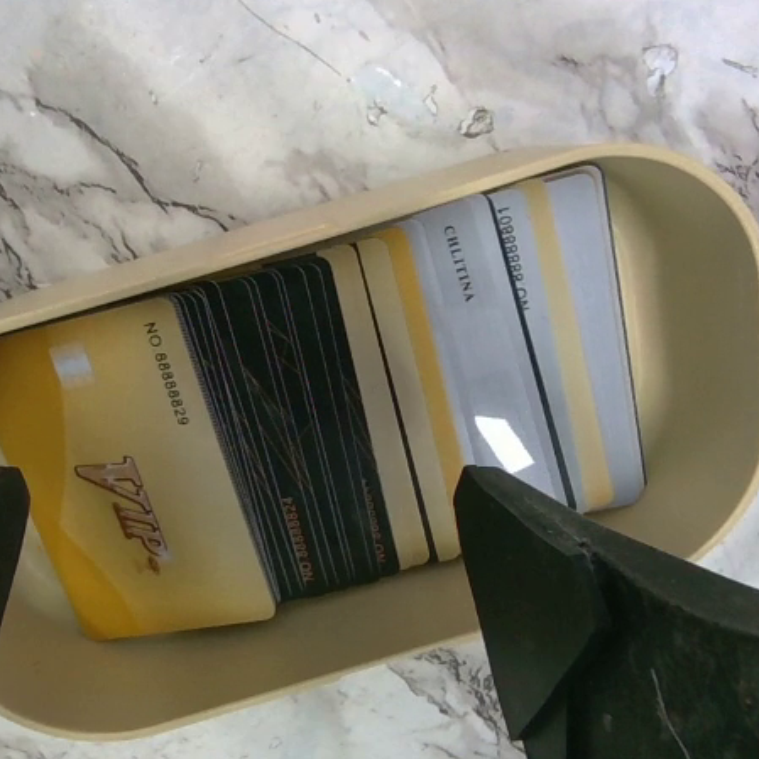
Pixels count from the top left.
What side-to-side motion aligns the claw with the tan tray at (83, 688)? [mm] Count right as positive.
-40
